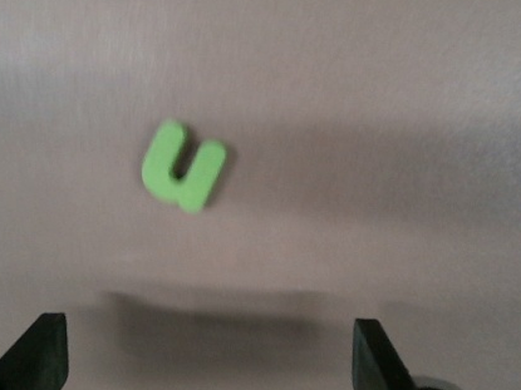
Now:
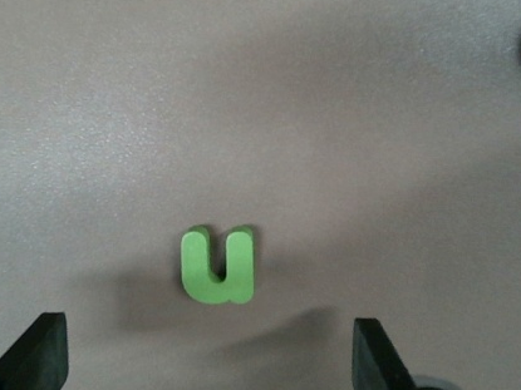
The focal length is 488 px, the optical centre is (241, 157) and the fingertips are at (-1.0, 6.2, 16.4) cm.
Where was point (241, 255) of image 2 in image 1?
[208, 166]
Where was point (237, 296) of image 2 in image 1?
[186, 199]
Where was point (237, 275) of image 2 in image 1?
[195, 181]
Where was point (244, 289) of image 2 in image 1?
[196, 196]
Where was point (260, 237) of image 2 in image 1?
[234, 160]
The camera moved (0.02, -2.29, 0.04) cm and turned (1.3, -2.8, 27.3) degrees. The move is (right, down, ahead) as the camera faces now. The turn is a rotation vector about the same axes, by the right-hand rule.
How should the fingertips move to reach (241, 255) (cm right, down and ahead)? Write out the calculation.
In image 1: (208, 166)
Lens distortion: small
Corrected for the turn = (208, 166) rotated by (-1.3, 2.8, -27.3) degrees = (241, 185)
Disparity in y = 185 - 255 = -70 px
Pixels from centre = 185 - 157 = 28 px
Depth = (focal length × move down - pixels from centre × move ahead) / disparity = (488 × (-2.29) - 28 × 0.04) / (-70) = (-1117.52 - 1.12) / (-70) = -1118.64 / (-70) = 16.0 cm
Right of the camera = (x - centre x) × depth / focal length = (241 - 241) × 16.0 / 488 = 0.0 cm
Down from the camera = (y - centre y) × depth / focal length = (255 - 157) × 16.0 / 488 = 3.2 cm
Offset = (right, down, depth) - fingertips = (0.0, 3.2, 16.0) - (-1.0, 6.2, 16.4) = (1.0, -3.0, -0.4) cm
Would the fingertips close on that exact spot? no
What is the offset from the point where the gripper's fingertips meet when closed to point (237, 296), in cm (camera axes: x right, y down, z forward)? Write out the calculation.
In image 1: (186, 199)
Lens distortion: small
Corrected for the turn = (186, 199) rotated by (-1.3, 2.8, -27.3) degrees = (237, 225)
Disparity in y = 225 - 296 = -71 px
Pixels from centre = 225 - 157 = 68 px
Depth = (focal length × move down - pixels from centre × move ahead) / disparity = (488 × (-2.29) - 68 × 0.04) / (-71) = (-1117.52 - 2.72) / (-71) = -1120.24 / (-71) = 15.8 cm
Right of the camera = (x - centre x) × depth / focal length = (237 - 241) × 15.8 / 488 = -0.1 cm
Down from the camera = (y - centre y) × depth / focal length = (296 - 157) × 15.8 / 488 = 4.5 cm
Offset = (right, down, depth) - fingertips = (-0.1, 4.5, 15.8) - (-1.0, 6.2, 16.4) = (0.9, -1.7, -0.6) cm
Would the fingertips close on that exact spot? maybe
